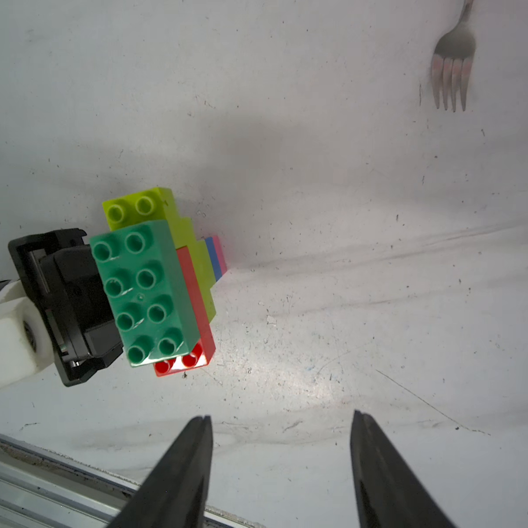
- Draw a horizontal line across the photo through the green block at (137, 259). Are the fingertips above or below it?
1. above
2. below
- 2. below
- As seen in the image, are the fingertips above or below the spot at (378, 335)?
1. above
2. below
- 2. below
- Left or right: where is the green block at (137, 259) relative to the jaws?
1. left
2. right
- 1. left
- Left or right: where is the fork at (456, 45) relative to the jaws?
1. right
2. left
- 1. right
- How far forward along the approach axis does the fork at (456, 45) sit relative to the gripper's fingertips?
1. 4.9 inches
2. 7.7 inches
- 2. 7.7 inches
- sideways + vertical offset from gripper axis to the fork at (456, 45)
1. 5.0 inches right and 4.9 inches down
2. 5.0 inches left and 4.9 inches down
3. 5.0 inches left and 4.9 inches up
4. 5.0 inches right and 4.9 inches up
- 4. 5.0 inches right and 4.9 inches up
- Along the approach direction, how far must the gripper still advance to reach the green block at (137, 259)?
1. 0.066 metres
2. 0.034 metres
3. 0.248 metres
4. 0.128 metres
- 1. 0.066 metres
